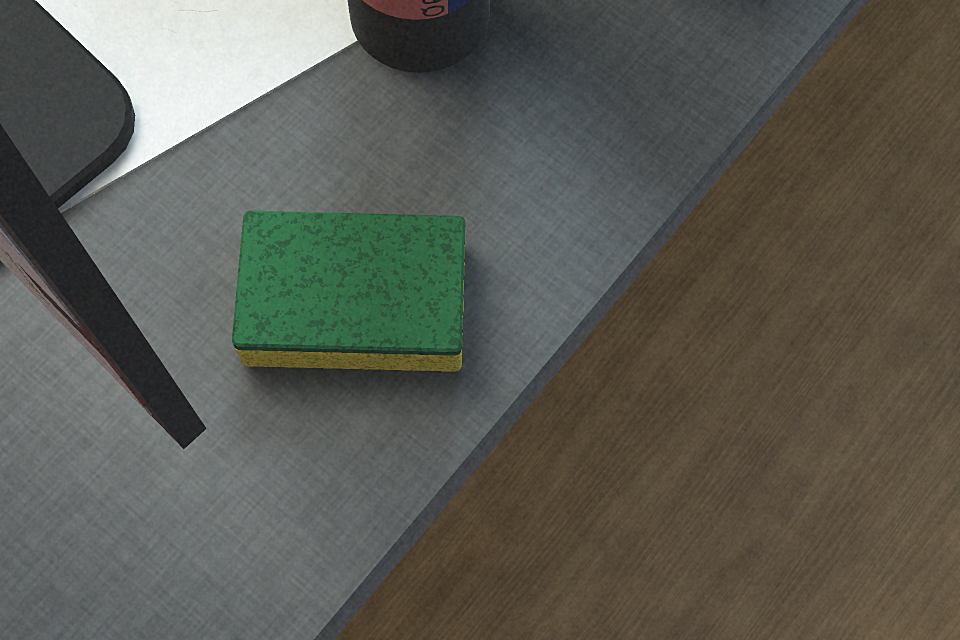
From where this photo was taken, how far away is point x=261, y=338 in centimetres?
about 48.4 cm
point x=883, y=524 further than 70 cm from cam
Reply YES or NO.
YES
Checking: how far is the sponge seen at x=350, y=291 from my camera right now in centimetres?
about 49.1 cm
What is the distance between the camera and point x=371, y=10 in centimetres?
about 51.9 cm
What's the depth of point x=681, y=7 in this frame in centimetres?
about 56.7 cm
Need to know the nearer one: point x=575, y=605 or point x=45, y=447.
point x=45, y=447
